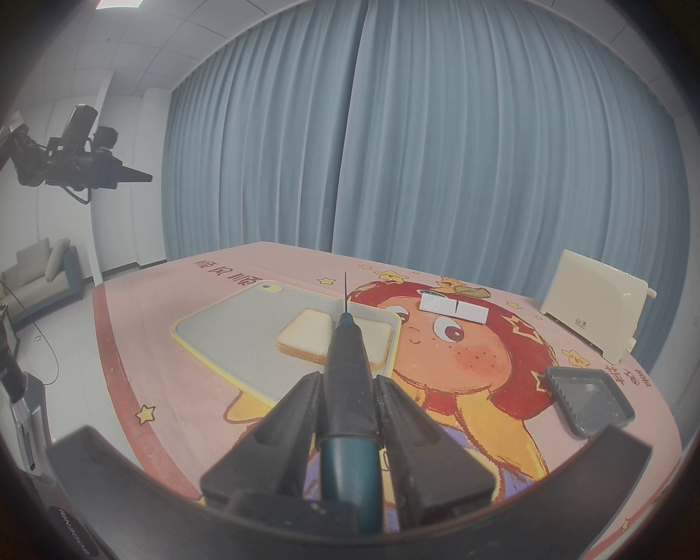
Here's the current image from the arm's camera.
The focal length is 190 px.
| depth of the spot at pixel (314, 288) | 33.8 centimetres |
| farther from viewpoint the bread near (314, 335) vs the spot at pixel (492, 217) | The spot at pixel (492, 217) |
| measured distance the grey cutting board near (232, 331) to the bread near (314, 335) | 9.8 centimetres |
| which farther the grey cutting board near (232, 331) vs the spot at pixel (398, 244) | The spot at pixel (398, 244) |
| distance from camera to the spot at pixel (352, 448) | 5.2 centimetres |
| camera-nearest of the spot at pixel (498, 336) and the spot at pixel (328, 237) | The spot at pixel (498, 336) |
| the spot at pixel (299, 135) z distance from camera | 100.4 centimetres |
